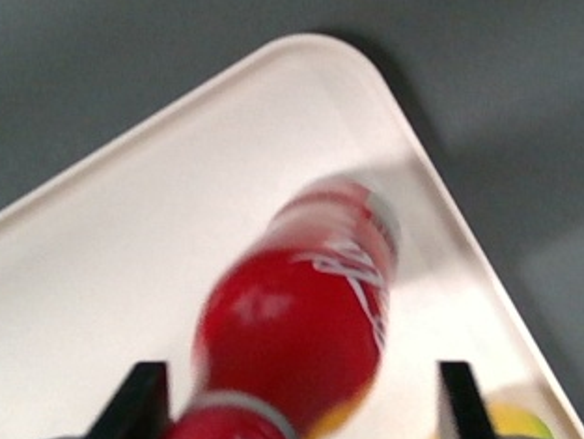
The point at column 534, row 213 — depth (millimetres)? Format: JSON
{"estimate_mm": 285}
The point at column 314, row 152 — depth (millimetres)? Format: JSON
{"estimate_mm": 294}
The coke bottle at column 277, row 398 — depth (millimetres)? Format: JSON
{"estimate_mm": 146}
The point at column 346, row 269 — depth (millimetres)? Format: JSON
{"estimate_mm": 187}
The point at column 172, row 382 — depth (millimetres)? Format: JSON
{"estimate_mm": 327}
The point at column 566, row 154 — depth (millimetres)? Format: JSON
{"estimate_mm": 277}
